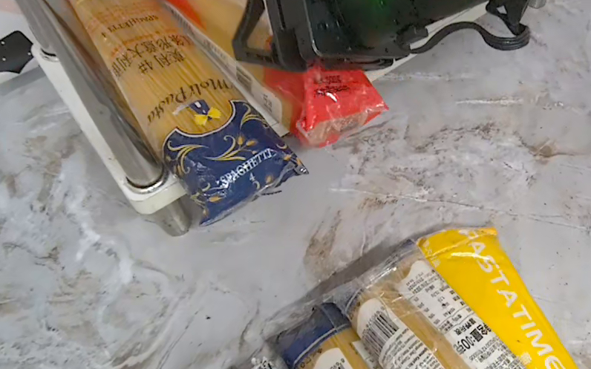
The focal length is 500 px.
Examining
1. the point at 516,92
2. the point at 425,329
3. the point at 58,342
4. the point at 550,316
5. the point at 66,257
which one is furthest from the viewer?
the point at 516,92

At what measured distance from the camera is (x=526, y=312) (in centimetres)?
33.4

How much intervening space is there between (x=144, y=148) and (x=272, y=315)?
0.144 m

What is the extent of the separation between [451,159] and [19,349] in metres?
0.373

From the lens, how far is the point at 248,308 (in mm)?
397

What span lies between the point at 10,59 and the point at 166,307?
332 mm

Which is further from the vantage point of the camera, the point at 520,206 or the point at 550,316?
the point at 520,206

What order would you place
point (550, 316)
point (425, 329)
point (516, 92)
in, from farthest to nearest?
1. point (516, 92)
2. point (550, 316)
3. point (425, 329)

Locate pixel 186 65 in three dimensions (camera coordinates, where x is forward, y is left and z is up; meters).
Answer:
(0.411, 0.076, 0.080)

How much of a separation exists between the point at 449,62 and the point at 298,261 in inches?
10.41

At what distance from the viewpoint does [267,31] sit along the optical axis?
1.200ft

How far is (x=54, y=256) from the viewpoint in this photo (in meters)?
0.446

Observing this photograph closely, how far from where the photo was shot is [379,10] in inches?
11.89

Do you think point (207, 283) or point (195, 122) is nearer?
point (195, 122)

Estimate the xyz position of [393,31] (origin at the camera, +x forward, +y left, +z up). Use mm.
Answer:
(309, -61, 85)

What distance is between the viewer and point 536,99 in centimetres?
48.1

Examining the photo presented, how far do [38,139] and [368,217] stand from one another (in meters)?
0.312

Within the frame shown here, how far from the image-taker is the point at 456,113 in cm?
48.3

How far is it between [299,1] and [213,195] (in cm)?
12.7

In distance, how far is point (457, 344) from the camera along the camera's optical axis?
305 millimetres

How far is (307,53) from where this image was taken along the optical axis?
0.319 metres

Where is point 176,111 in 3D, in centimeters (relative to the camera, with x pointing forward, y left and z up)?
(38.3, 7.9, 4.5)
